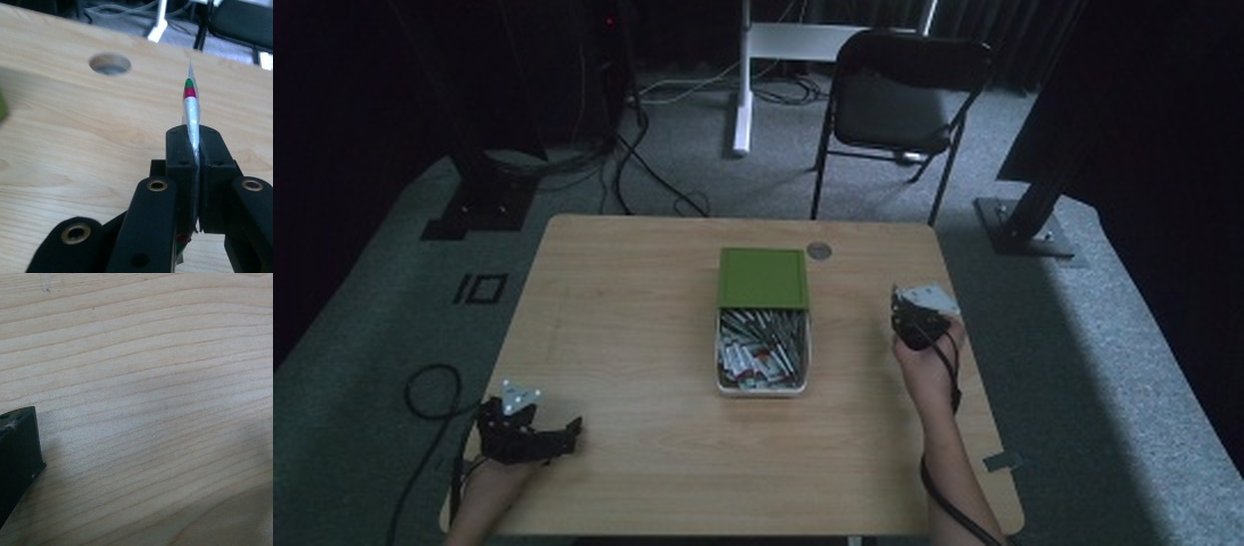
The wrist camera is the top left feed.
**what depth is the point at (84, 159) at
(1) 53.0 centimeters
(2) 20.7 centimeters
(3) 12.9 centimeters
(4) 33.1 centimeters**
2

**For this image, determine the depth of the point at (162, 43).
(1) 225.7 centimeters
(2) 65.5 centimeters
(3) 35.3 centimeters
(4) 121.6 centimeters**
3

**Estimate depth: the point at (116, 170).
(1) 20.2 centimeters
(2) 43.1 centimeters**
1

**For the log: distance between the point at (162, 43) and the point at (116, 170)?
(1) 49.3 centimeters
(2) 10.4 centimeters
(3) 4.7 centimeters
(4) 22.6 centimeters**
4

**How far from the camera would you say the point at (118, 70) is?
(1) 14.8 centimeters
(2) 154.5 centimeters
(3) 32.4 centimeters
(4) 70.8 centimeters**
3

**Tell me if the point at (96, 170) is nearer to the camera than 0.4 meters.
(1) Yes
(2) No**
1

